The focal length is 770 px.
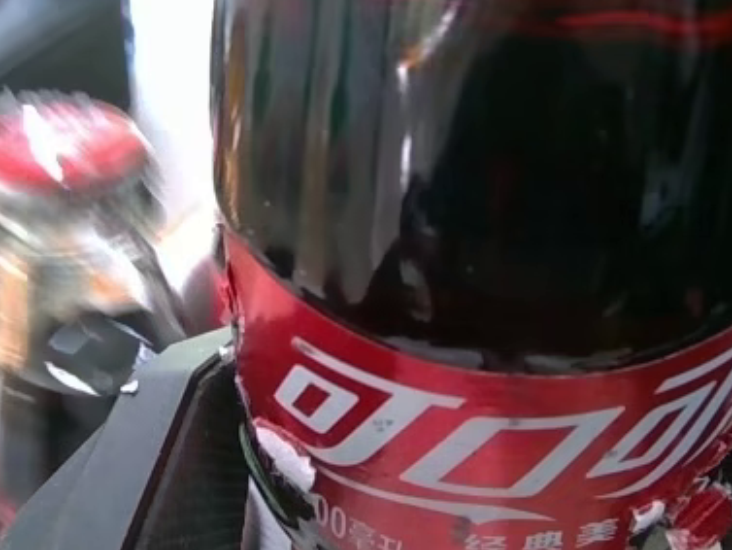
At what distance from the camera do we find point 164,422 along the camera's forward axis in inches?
2.85

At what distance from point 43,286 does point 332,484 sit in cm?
9.2

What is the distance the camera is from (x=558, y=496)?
6.1cm

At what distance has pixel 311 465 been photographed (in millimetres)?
67

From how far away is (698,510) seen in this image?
0.229 ft

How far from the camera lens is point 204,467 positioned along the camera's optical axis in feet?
0.246

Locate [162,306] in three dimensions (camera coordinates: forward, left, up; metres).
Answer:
(0.153, 0.040, -0.006)

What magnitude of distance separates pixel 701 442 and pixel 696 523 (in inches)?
0.42

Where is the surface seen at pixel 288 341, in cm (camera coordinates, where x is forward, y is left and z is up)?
(6.2, 0.6, -0.5)

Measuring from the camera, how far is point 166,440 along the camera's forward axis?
0.070 meters

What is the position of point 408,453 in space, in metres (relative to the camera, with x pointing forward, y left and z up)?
(0.061, -0.003, -0.014)

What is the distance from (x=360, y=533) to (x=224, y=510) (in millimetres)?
19

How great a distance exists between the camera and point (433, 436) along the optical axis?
0.059 meters

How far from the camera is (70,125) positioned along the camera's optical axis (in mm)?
132

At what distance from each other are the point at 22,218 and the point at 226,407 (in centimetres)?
6.8

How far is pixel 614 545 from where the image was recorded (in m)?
0.067

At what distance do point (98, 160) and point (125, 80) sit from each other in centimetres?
41.5
